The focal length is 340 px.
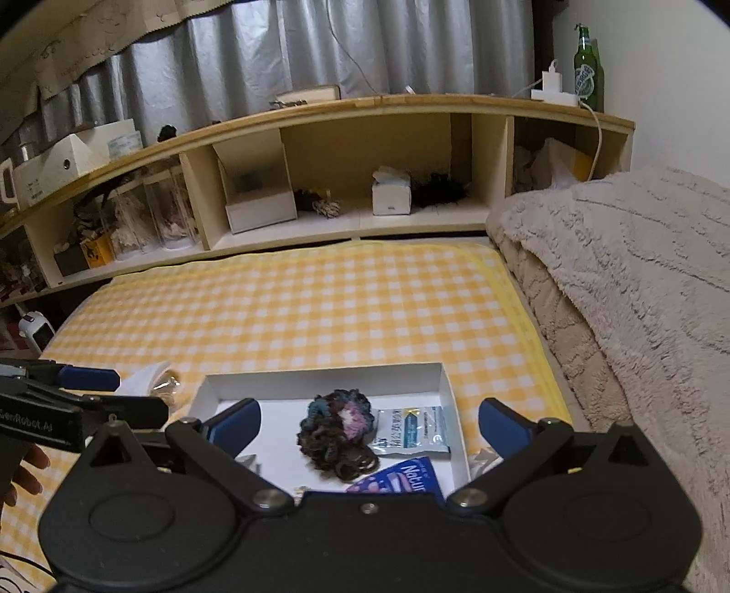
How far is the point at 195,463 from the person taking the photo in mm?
64

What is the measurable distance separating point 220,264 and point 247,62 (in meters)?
0.587

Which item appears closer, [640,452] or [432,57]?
[640,452]

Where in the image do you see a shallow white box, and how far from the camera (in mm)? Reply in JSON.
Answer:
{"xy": [319, 377], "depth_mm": 412}

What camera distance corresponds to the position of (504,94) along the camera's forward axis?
2.544 feet

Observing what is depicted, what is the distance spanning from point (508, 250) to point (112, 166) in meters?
0.886

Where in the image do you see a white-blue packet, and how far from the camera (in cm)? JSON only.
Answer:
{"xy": [412, 431], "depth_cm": 36.7}

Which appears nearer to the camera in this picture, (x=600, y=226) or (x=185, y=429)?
(x=185, y=429)

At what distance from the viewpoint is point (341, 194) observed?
0.887 m

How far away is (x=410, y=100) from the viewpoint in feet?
1.784

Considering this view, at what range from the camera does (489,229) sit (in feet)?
2.119

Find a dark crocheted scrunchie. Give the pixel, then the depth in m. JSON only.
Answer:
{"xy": [337, 434], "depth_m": 0.332}

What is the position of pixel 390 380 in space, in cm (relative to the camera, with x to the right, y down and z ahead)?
(2.2, 7.8, 41.1)

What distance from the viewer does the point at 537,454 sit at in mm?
68

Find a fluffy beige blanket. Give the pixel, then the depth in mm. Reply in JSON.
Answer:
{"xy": [638, 274], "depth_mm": 308}

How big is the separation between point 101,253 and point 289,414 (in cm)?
84.5

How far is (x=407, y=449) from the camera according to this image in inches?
13.85

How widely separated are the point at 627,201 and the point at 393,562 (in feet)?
1.686

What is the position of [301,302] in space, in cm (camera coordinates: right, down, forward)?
(-12.4, -2.5, 58.3)

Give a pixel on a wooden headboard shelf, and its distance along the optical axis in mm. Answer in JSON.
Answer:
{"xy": [387, 103], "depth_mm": 550}

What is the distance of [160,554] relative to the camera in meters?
0.035

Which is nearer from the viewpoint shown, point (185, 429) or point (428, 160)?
point (185, 429)
